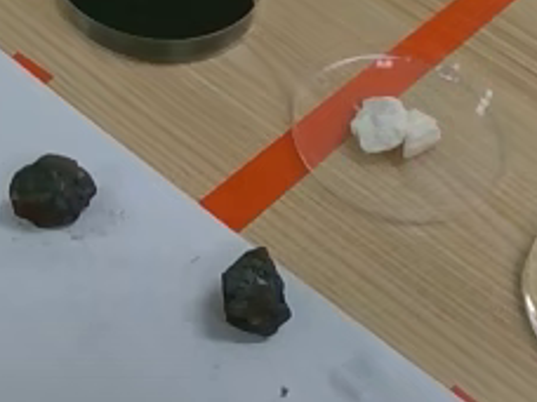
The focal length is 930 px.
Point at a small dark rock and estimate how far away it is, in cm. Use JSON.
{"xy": [255, 306], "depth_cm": 30.3}
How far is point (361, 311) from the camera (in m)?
0.33
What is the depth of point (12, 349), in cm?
29.4
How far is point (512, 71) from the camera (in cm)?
41.1
